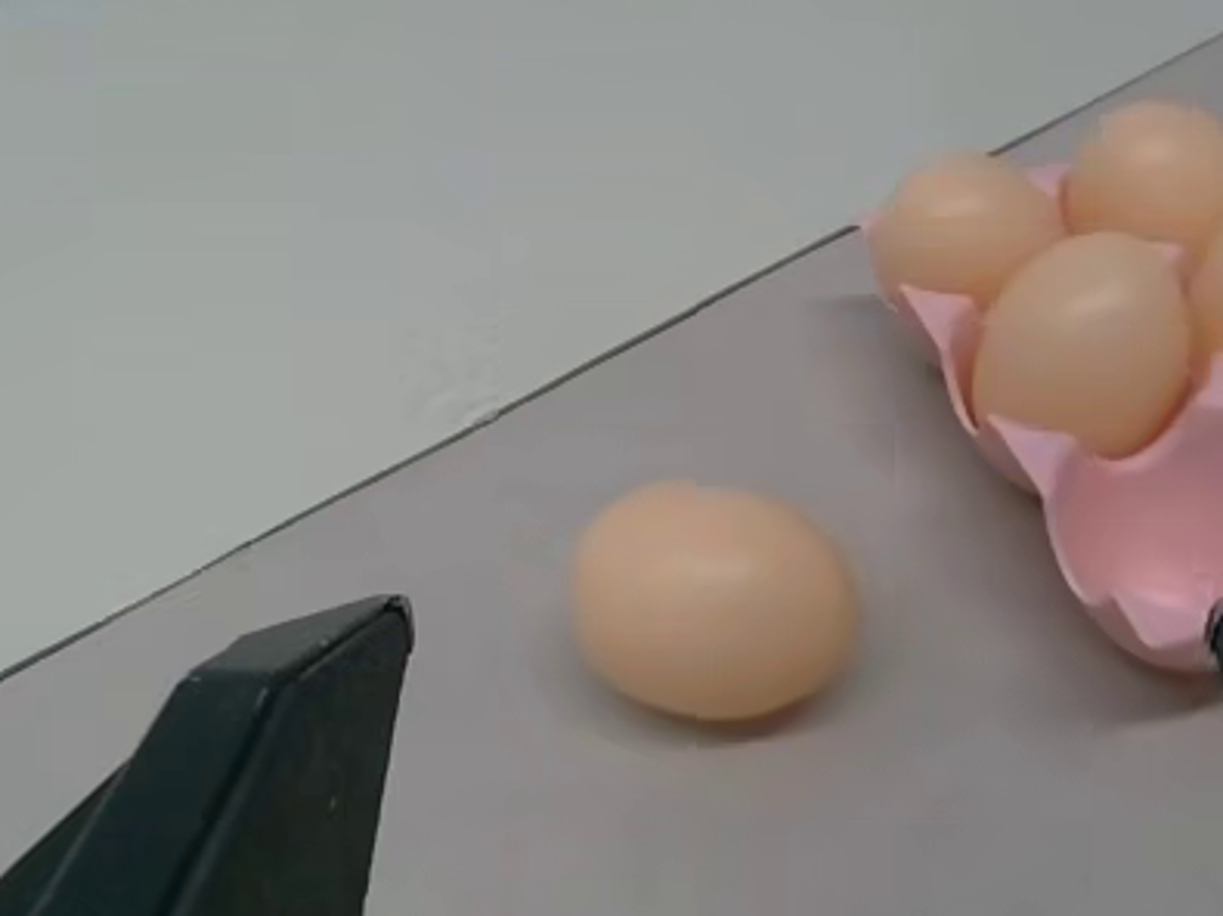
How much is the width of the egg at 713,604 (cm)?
4.7 cm
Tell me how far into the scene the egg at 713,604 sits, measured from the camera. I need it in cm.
18.8 cm
